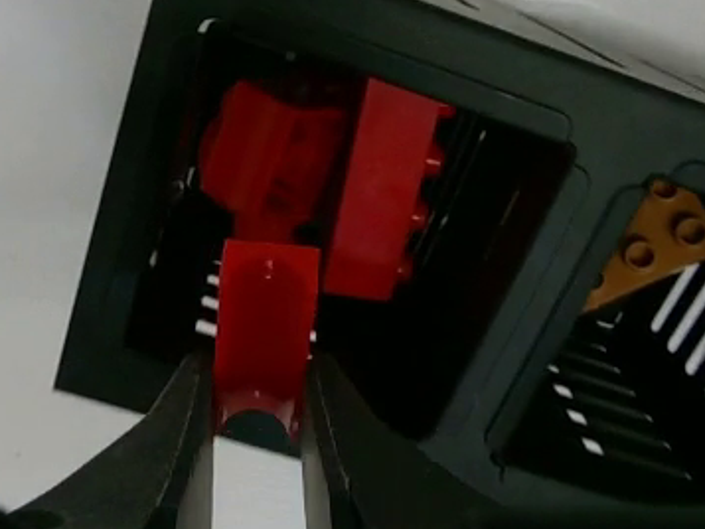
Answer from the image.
Pixel column 435, row 40 is how far from the camera?
A) 3 centimetres B) 8 centimetres C) 5 centimetres D) 15 centimetres
D)
What's the depth to pixel column 589, row 381?
A) 18 centimetres B) 25 centimetres
B)
How far is pixel column 589, row 381 located from pixel column 366, row 528?
A) 8 centimetres B) 32 centimetres C) 20 centimetres D) 13 centimetres
C)
distance from pixel column 591, row 330 to pixel column 435, row 40?
A) 12 centimetres B) 18 centimetres
B)
How far does the camera sit from pixel column 664, row 247?
A) 41 centimetres B) 25 centimetres C) 9 centimetres D) 15 centimetres
B)
Estimate depth: pixel column 569, row 453.
A) 33 centimetres B) 20 centimetres
B)
How far back from the lens is pixel column 10, row 131?
A) 27 centimetres B) 18 centimetres
A)
What distance is pixel column 366, row 528 from the camera at?
A) 4 centimetres B) 7 centimetres
B)
